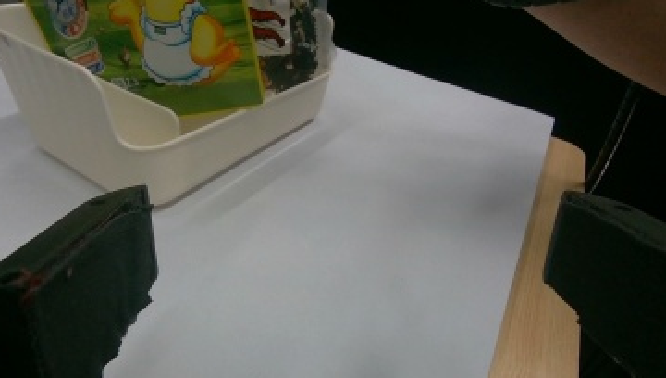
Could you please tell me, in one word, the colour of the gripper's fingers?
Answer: Black
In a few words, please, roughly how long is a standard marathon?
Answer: About 42.2 kilometres.
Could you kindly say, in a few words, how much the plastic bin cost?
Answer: Sorry, I can't tell its price.
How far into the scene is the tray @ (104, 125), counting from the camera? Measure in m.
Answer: 0.206
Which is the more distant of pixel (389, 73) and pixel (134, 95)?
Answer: pixel (389, 73)
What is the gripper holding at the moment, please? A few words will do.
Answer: Nothing, it's empty.
